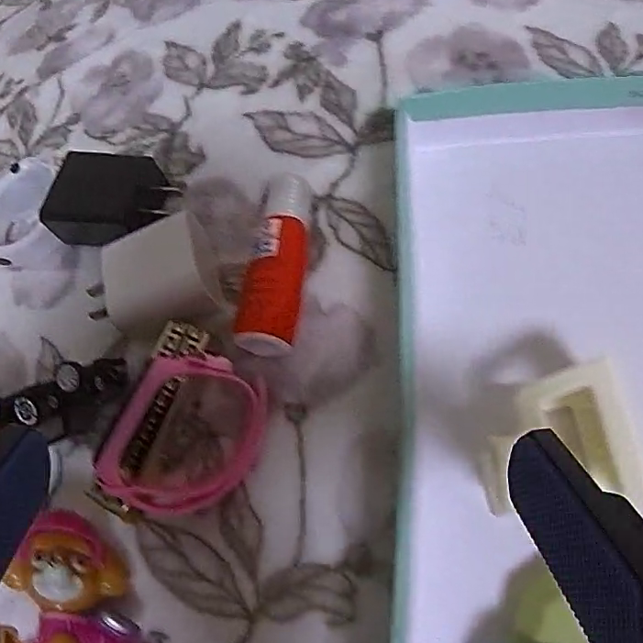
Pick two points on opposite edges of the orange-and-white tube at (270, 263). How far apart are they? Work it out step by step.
Physical span ≈ 2.2 cm
Opposite edges: (251, 259), (306, 271)
Apparent span = sqrt((306 - 251)^2 + (271 - 259)^2) = 56 px
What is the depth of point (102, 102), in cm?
32.8
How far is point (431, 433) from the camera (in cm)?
18.2
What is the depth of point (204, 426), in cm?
21.3
